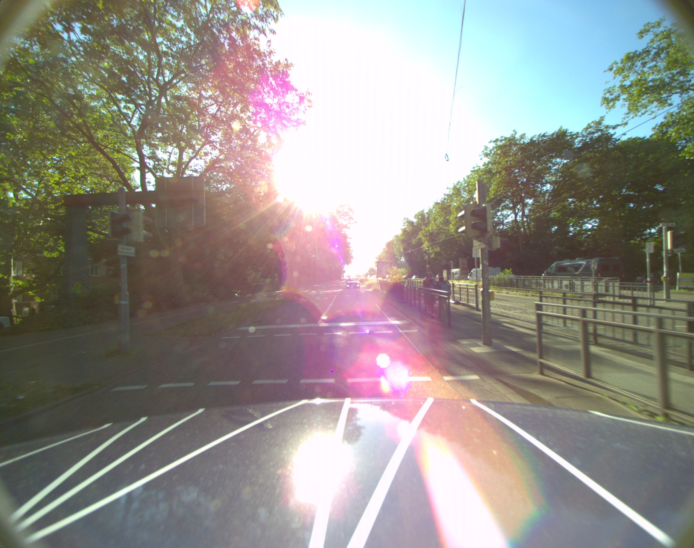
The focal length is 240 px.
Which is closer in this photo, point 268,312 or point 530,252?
point 268,312

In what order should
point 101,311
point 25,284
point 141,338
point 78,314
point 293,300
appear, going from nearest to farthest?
1. point 141,338
2. point 78,314
3. point 101,311
4. point 293,300
5. point 25,284

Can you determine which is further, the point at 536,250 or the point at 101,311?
the point at 536,250

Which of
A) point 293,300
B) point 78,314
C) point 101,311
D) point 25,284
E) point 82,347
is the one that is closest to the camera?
point 82,347

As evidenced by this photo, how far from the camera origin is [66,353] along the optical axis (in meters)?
5.77

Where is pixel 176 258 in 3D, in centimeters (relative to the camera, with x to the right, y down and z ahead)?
(-977, -105, 1384)

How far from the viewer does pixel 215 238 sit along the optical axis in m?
19.6

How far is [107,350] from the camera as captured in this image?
19.6 feet

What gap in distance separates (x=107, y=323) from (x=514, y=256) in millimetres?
46600

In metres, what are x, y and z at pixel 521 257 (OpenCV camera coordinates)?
(25.44, -2.79, 35.84)

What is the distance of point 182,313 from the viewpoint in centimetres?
1188

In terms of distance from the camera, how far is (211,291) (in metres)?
16.6

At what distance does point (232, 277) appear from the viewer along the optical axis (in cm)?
1990

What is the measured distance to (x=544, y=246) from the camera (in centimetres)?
3221

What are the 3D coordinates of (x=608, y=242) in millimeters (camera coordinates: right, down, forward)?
(27289, -3557, 25539)

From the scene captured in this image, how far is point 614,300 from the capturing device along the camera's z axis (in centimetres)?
1292

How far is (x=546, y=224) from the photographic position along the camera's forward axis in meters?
30.4

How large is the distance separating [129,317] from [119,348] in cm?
534

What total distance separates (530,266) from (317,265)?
5096 cm

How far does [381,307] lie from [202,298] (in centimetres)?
1114

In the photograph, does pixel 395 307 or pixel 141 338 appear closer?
pixel 141 338

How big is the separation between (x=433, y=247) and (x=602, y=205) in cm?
2447

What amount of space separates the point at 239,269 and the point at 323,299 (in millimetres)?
7935
